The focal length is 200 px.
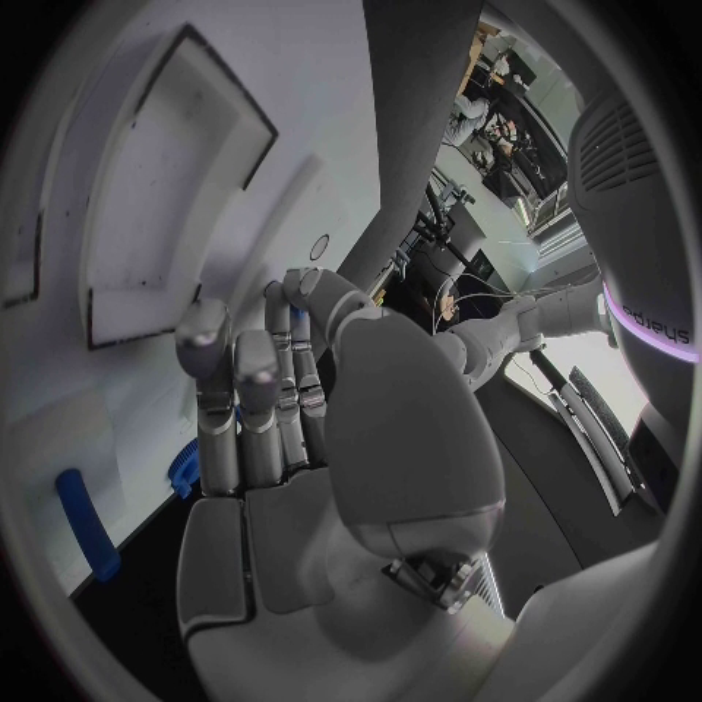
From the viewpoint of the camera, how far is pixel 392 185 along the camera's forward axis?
218mm

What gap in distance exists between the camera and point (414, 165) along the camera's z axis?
0.228 m

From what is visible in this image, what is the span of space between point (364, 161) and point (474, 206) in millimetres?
3167

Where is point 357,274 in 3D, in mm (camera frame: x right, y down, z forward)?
(23, -123, 385)

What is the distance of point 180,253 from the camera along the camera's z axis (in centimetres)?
5.5

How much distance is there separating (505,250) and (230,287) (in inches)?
139.64

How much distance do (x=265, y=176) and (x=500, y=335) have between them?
0.456 m

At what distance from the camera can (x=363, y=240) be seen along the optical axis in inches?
10.93

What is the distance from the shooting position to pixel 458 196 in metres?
1.213

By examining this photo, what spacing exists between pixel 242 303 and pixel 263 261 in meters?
0.026

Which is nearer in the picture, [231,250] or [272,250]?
[231,250]

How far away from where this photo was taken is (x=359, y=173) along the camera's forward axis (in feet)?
0.426

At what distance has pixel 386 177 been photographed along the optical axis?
18.8 centimetres

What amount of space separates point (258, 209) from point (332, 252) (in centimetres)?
11.6

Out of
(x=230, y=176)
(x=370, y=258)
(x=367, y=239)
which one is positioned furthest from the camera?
(x=370, y=258)

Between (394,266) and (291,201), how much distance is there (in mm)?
1575

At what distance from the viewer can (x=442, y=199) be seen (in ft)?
3.852

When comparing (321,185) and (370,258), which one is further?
(370,258)

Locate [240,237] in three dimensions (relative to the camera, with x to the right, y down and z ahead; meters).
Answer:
(-0.051, -0.044, 0.081)

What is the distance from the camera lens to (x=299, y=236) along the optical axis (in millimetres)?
120

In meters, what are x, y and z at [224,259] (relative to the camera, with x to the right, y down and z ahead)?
(-0.059, -0.035, 0.081)

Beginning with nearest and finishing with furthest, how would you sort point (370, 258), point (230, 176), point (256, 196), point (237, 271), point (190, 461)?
1. point (230, 176)
2. point (256, 196)
3. point (237, 271)
4. point (190, 461)
5. point (370, 258)

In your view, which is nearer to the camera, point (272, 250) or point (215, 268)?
point (215, 268)
